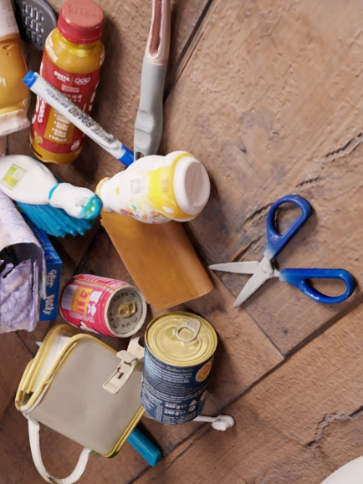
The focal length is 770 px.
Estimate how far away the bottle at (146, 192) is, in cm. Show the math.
Edges: (95, 192), (210, 184)
True span parallel to the image plane ≈ 10.7 cm
Apparent span = √((210 - 95)² + (192 - 184)²) = 115 px
Distance from the camera = focal length · true span / apparent span = 770 · 10.7 / 115 = 71.6 cm
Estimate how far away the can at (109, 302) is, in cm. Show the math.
Edges: (61, 295), (146, 317)
True span parallel to the image plane ≈ 10.3 cm
Apparent span = √((146 - 61)² + (317 - 295)²) = 88 px
Distance from the camera = focal length · true span / apparent span = 770 · 10.3 / 88 = 90.1 cm
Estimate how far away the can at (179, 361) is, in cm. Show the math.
Edges: (187, 312), (162, 423)
True span parallel to the image plane ≈ 12.5 cm
Apparent span = √((187 - 162)² + (423 - 312)²) = 114 px
Distance from the camera = focal length · true span / apparent span = 770 · 12.5 / 114 = 84.4 cm
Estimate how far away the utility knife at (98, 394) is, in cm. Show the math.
Edges: (65, 326), (65, 481)
True span parallel to the image plane ≈ 21.6 cm
Apparent span = 481 - 326 = 155 px
Distance from the camera = focal length · true span / apparent span = 770 · 21.6 / 155 = 107.3 cm
